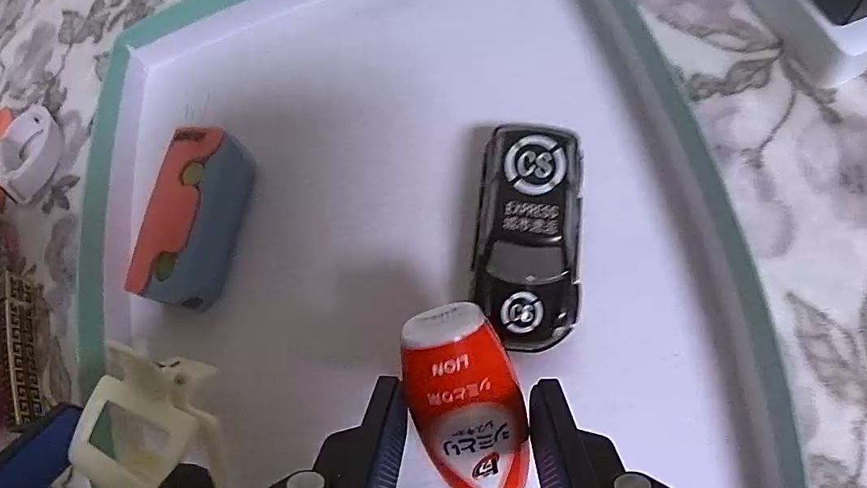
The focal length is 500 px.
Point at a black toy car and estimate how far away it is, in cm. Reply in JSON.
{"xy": [527, 214], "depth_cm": 13.9}
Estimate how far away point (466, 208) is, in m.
0.17
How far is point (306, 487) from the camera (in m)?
0.08
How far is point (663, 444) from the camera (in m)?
0.14
